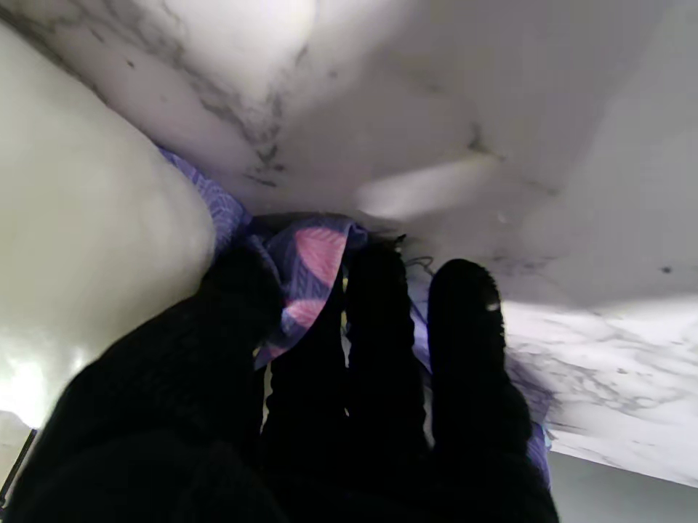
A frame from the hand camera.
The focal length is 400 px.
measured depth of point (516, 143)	75 millimetres.
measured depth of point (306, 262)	105 millimetres.
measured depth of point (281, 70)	74 millimetres.
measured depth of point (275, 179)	107 millimetres.
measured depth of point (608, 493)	376 millimetres.
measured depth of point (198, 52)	75 millimetres.
